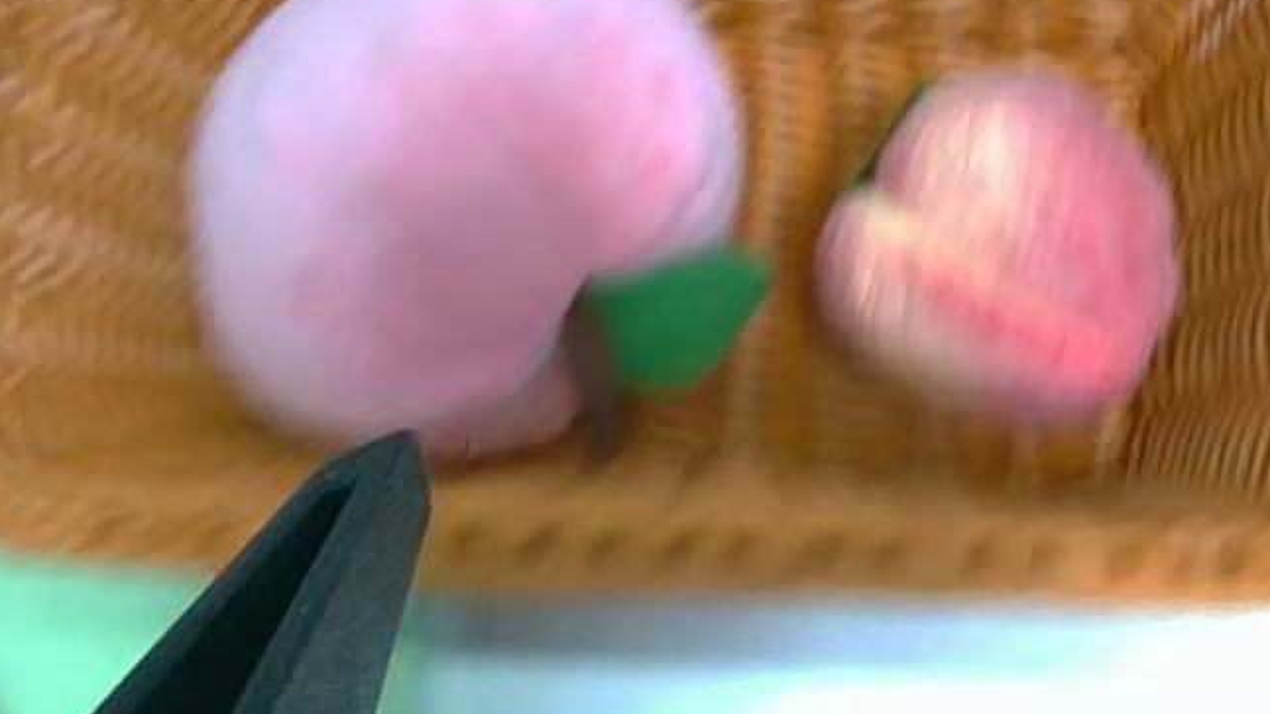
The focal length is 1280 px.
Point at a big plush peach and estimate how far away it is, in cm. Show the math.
Position in the image: (993, 252)
Endpoints: (877, 166), (1160, 333)
Span in pixels = √((1160 - 877)² + (333 - 166)²) = 329 px
Physical span ≈ 7.1 cm
Depth = focal length × physical span / span in pixels = 1280 × 7.1 / 329 = 27.6 cm
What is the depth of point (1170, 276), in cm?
28.3
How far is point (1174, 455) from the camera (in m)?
0.296
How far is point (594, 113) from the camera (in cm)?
24.2
